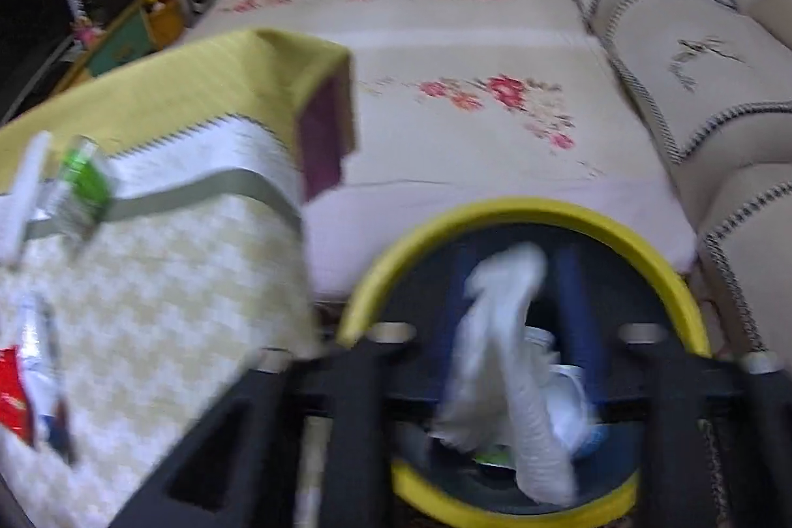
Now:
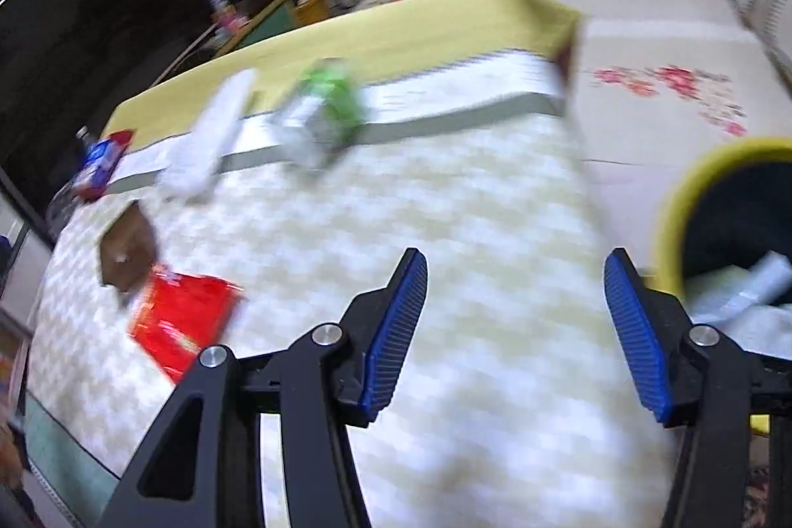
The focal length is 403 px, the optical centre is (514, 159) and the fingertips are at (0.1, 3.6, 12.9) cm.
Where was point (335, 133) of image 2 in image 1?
[85, 213]
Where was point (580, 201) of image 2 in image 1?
[245, 294]
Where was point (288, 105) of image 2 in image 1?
[54, 183]
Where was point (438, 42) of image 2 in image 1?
[181, 104]
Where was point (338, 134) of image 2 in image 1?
[88, 214]
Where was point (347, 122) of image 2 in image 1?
[94, 201]
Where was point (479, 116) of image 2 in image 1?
[187, 194]
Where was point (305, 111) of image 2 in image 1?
[59, 196]
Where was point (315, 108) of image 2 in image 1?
[66, 192]
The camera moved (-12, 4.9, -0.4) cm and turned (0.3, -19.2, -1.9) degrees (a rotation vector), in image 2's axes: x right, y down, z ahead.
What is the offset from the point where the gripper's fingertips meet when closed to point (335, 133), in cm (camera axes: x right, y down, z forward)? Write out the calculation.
Same point in image 1: (85, 213)
Lens distortion: too large to triangulate
Estimated depth: about 26.3 cm
Right of the camera: about -12.6 cm
Down from the camera: about -1.8 cm
Offset = (right, down, depth) - fingertips = (-12.6, -1.8, 26.3) - (0.1, 3.6, 12.9) = (-12.7, -5.4, 13.4) cm
Would the fingertips close on that exact spot? no
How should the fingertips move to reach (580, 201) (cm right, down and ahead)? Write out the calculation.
Same point in image 1: (245, 294)
Lens distortion: too large to triangulate
Estimated depth: about 22.0 cm
Right of the camera = (x - centre x) * depth / focal length = (580 - 514) * 22.0 / 403 = 3.6 cm
Down from the camera = (y - centre y) * depth / focal length = (201 - 159) * 22.0 / 403 = 2.3 cm
Offset = (right, down, depth) - fingertips = (3.6, 2.3, 22.0) - (0.1, 3.6, 12.9) = (3.5, -1.3, 9.1) cm
Would the fingertips close on that exact spot? no
